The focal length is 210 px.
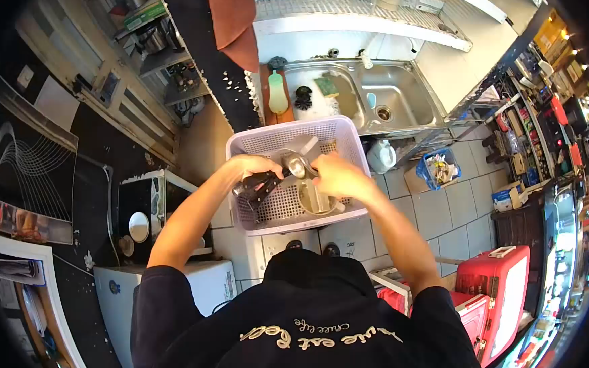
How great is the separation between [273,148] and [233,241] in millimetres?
1083

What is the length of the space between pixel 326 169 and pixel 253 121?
41.2 cm

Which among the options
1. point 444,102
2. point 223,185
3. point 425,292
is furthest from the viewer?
point 444,102

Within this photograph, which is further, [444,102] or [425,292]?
[444,102]

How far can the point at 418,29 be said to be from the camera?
416 mm

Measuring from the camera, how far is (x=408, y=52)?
828 mm

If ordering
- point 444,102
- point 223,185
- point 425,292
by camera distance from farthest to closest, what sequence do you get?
point 444,102, point 223,185, point 425,292

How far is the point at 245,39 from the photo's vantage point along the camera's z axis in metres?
0.304

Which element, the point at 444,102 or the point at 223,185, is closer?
the point at 223,185

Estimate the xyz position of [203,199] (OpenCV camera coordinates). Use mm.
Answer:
(-169, 30, 359)

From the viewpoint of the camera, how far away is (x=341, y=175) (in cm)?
33.2

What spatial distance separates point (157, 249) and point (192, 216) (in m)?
0.089

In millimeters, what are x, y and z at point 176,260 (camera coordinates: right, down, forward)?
(-193, 126, 283)

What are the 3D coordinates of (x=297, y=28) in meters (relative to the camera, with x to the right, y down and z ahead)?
(0.010, -0.407, 0.429)

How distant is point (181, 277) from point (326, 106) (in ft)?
2.654

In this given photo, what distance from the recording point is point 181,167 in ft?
6.361

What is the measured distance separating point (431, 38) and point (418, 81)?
18.60 inches

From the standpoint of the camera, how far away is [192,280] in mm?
869

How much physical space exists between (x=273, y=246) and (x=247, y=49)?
1.431 metres

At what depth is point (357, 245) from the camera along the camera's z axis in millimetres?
1480

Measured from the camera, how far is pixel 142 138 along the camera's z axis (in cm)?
132.6

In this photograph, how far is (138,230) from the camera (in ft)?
2.830
